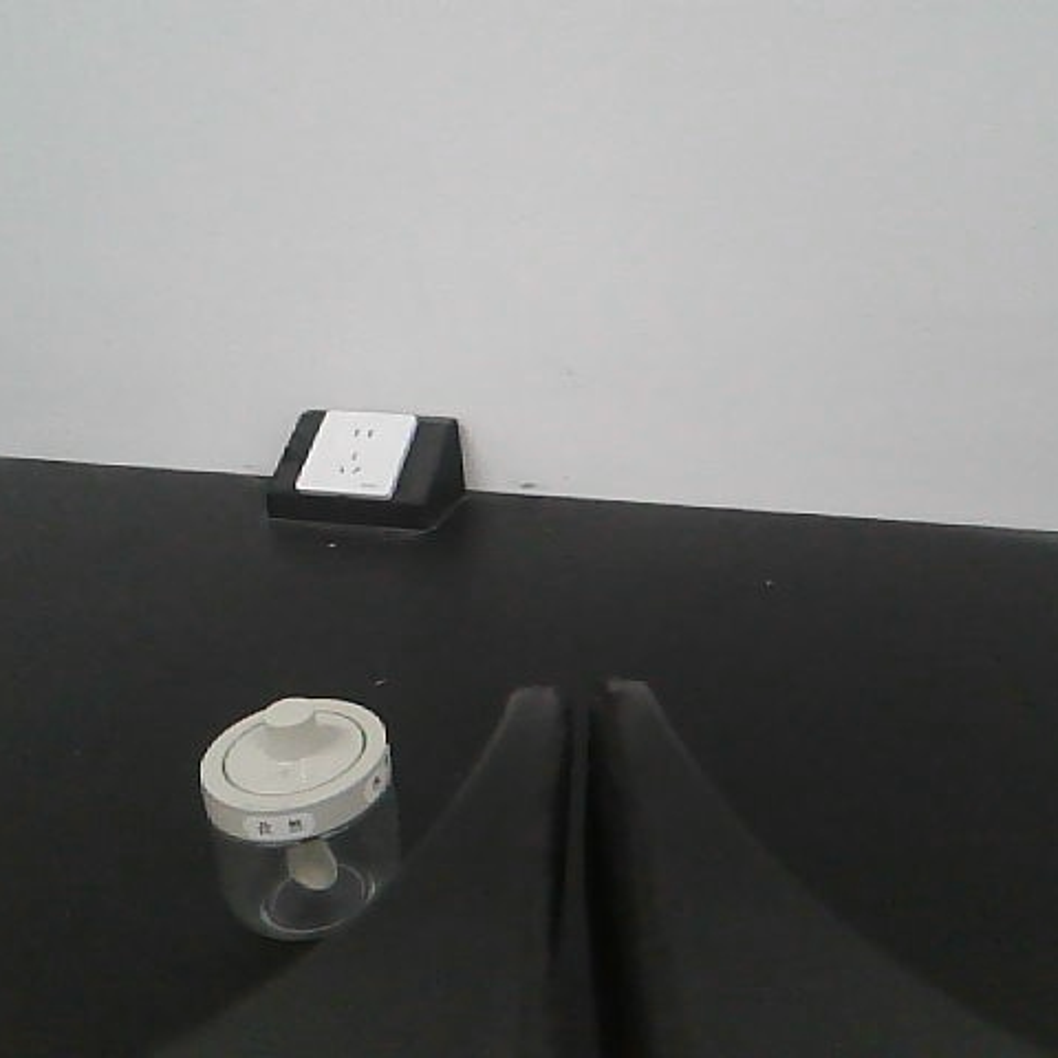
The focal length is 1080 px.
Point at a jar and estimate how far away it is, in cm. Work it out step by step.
Position in the image: (296, 781)
Edges: (212, 835), (396, 799)
Apparent size = √((396 − 212)² + (835 − 799)²) = 187 px
True size ≈ 7.7 cm
Depth = focal length × true size / apparent size = 1080 × 7.7 / 187 = 44.5 cm
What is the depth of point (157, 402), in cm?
101.6
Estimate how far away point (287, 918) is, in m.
0.473
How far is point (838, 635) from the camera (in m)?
0.698
